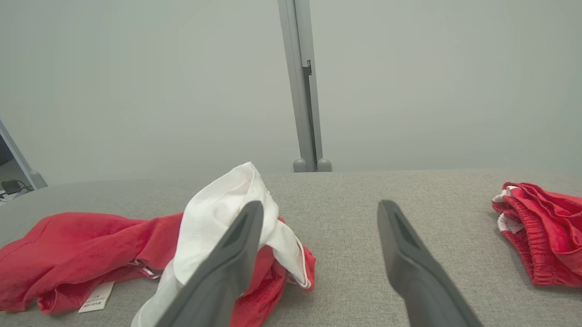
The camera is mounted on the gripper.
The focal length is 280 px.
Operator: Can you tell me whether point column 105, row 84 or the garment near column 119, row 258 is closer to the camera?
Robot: garment near column 119, row 258
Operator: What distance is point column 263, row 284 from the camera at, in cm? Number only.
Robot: 22.1
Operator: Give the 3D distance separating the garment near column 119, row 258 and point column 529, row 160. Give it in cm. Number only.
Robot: 88.8
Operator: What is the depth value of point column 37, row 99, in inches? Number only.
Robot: 36.2
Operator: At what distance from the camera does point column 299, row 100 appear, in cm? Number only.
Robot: 76.0
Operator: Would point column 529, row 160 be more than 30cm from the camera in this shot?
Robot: yes
